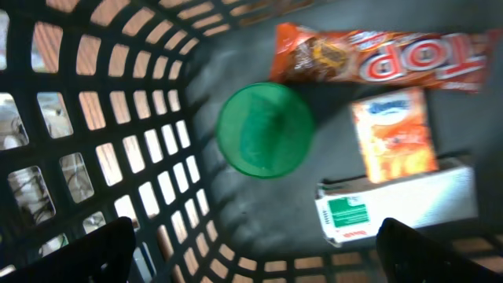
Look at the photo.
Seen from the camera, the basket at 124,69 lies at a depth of 17.1 cm.
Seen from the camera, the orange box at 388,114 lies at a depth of 20.5 cm.
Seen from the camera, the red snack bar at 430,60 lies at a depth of 20.2 cm.
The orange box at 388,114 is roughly 5.5 cm across.
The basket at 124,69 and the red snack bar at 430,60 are 23.1 cm apart.
